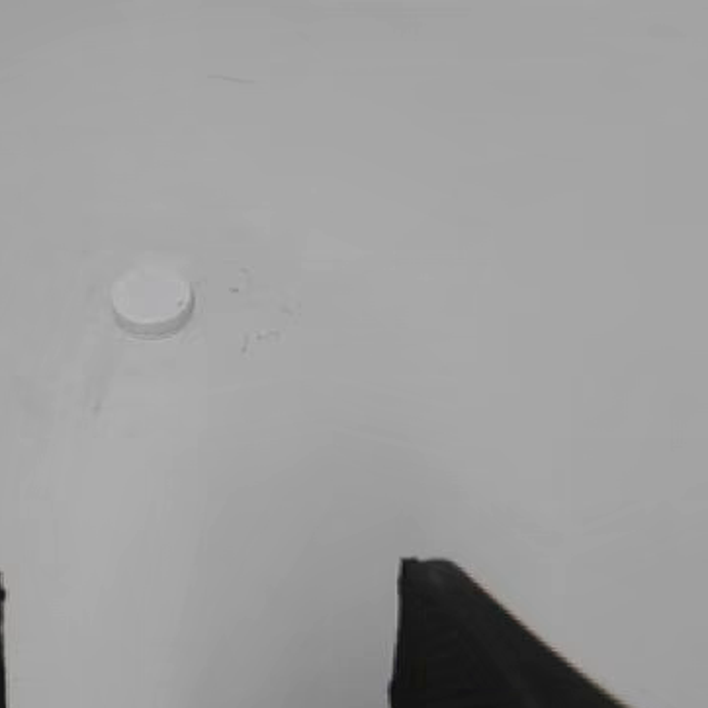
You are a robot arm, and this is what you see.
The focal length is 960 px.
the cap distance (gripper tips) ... 0.347 meters
